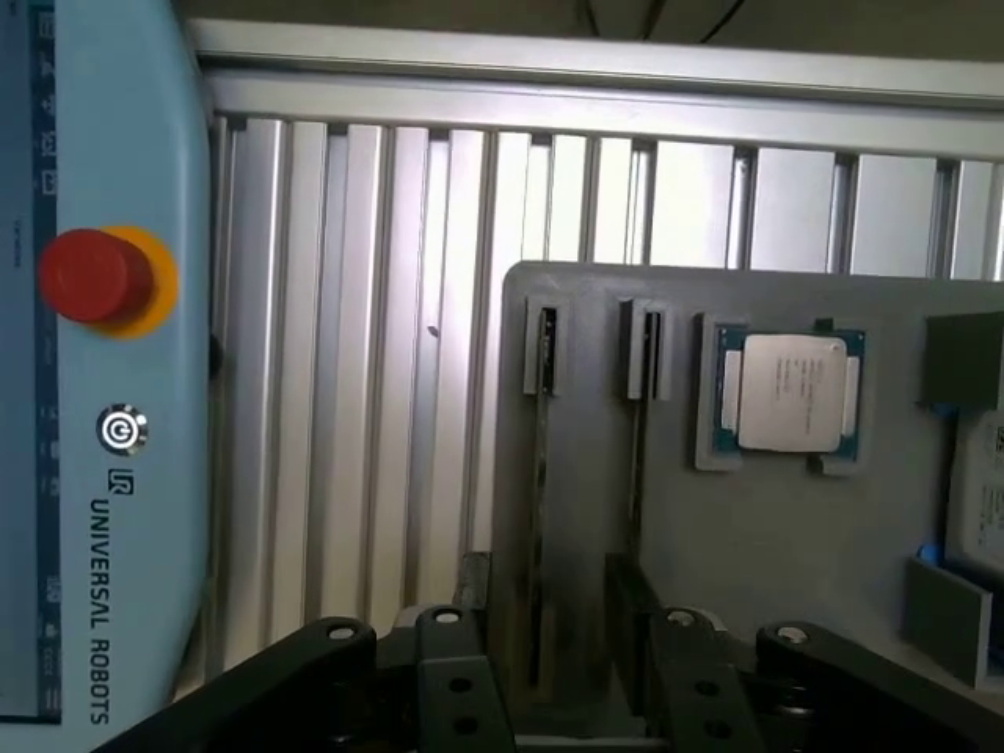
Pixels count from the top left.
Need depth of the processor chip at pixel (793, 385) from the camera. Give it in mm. 221
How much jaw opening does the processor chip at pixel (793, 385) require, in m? 0.038
